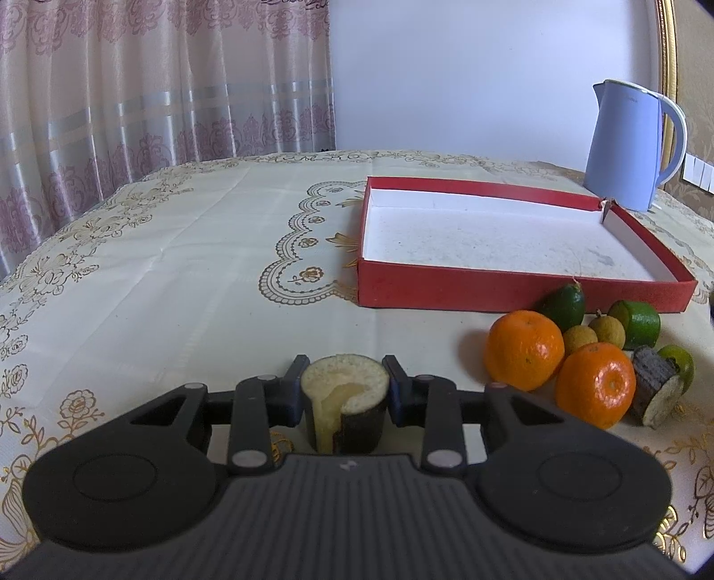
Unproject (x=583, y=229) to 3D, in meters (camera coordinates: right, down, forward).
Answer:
(0.282, -0.064, 0.324)

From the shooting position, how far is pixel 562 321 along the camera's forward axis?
172 millimetres

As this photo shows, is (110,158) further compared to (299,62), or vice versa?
(299,62)

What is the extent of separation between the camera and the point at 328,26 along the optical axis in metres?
1.04

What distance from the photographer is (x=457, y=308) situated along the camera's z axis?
0.21m

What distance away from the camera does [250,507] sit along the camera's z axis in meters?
0.05

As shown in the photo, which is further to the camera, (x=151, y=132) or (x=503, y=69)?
(x=503, y=69)

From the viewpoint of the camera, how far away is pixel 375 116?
118.8cm

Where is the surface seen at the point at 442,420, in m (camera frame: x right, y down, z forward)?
(0.023, 0.034, 0.075)

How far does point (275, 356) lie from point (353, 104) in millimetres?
1268

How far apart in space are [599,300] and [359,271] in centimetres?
17.5

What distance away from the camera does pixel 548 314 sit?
0.591 ft

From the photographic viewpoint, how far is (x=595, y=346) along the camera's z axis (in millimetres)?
128

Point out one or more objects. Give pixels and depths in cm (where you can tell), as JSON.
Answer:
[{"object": "red box", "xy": [446, 290], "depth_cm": 20.1}, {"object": "blue electric kettle", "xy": [625, 147]}]

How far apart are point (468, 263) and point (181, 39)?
950mm

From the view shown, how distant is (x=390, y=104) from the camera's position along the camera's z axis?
1.14m

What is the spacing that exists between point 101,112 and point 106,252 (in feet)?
1.82

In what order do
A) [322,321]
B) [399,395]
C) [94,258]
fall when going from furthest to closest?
1. [94,258]
2. [322,321]
3. [399,395]
